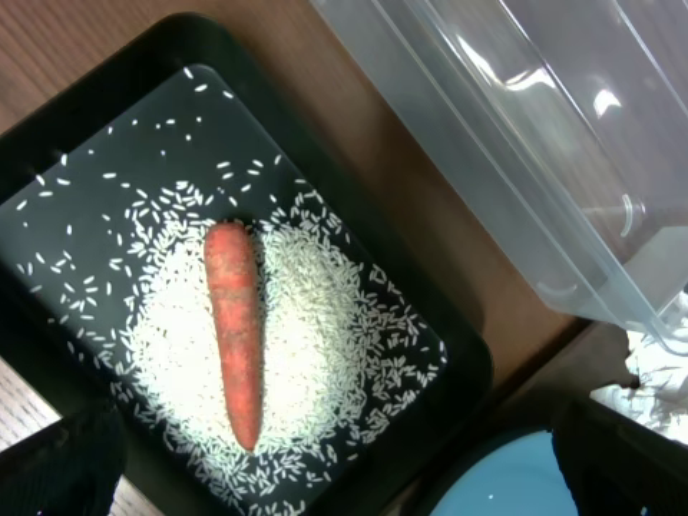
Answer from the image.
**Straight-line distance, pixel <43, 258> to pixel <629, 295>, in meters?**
about 0.312m

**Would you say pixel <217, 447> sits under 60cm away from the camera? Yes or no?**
yes

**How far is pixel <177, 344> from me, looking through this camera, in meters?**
about 0.268m

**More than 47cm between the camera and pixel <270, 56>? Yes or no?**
no

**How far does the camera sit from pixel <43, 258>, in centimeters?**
about 25.2cm

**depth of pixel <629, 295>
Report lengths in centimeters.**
about 23.7cm

